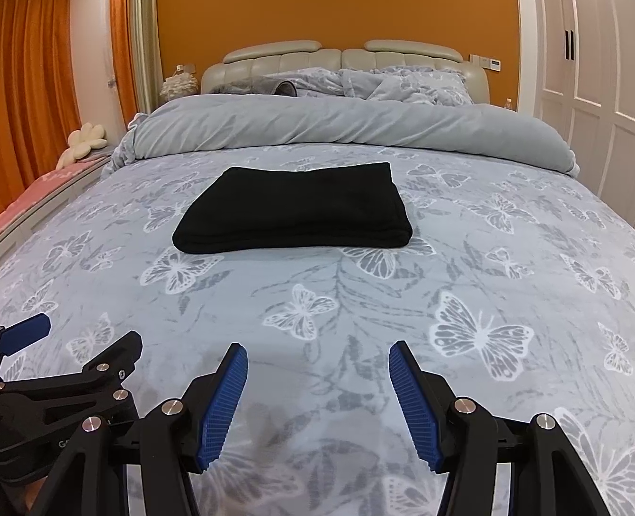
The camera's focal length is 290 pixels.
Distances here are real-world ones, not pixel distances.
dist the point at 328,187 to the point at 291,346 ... 248 mm
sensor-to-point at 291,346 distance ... 256 mm
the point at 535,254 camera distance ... 353 mm
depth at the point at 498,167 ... 700 mm
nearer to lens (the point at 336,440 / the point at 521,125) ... The point at 336,440
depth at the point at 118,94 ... 1480 mm
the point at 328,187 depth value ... 421 mm
